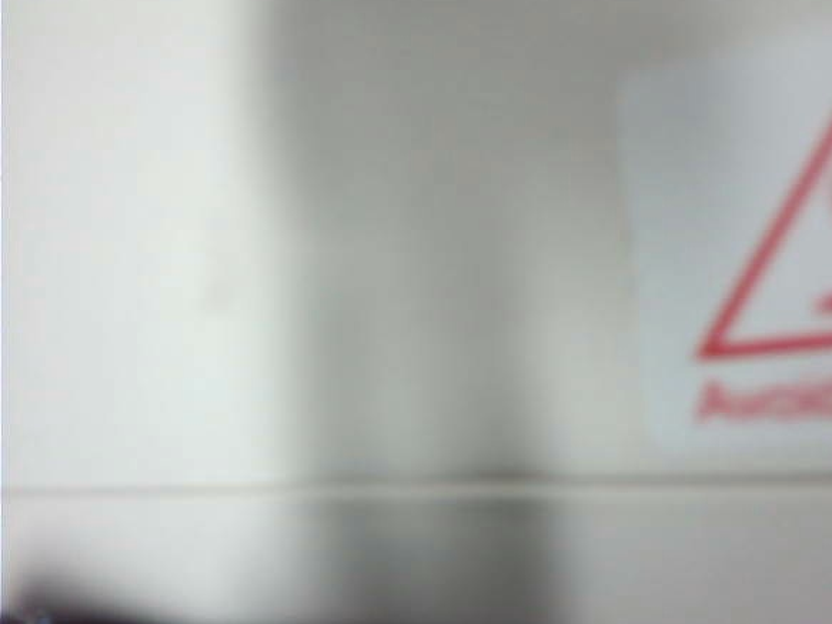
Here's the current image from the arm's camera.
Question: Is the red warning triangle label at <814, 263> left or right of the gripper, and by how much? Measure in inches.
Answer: Maybe 1.1 in to the right.

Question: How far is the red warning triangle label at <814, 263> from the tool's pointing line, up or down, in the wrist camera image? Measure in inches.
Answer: 2.3 in up in the tool frame.

